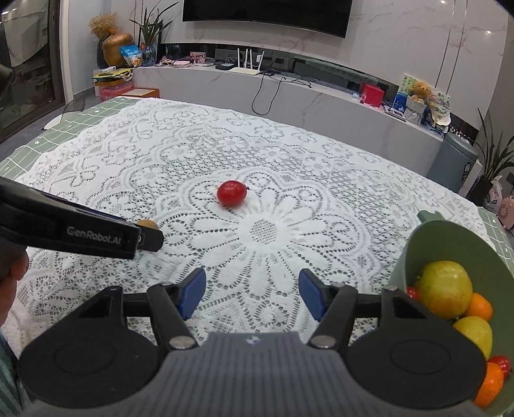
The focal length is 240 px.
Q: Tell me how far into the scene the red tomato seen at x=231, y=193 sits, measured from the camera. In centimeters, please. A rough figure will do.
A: roughly 27 cm
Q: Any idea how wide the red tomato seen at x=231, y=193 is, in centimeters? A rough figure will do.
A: roughly 3 cm
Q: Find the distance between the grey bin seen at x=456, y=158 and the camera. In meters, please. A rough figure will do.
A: roughly 0.95 m
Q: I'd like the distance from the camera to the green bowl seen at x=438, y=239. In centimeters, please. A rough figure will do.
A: roughly 19 cm
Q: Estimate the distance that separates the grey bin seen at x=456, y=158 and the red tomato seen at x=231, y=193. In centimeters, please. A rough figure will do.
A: roughly 137 cm
